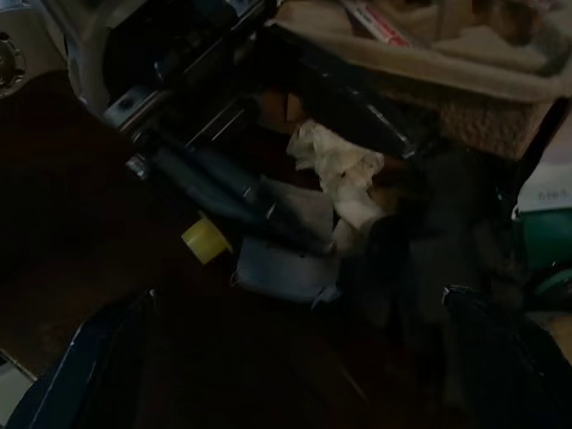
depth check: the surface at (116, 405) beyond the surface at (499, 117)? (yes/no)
No.
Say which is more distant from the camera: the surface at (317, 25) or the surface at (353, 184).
surface at (353, 184)
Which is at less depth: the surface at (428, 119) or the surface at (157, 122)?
surface at (157, 122)
